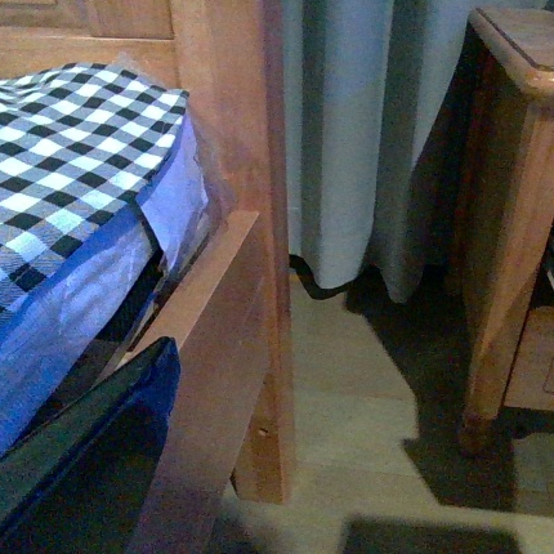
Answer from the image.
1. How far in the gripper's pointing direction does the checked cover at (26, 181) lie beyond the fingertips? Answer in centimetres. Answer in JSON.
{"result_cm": 14.3}
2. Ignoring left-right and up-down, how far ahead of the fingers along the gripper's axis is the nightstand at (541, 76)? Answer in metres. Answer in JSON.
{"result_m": 0.326}
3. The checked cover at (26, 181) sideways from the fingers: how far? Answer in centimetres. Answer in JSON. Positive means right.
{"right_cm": -15.1}
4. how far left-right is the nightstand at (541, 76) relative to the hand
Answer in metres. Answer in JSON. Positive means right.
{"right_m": 0.149}
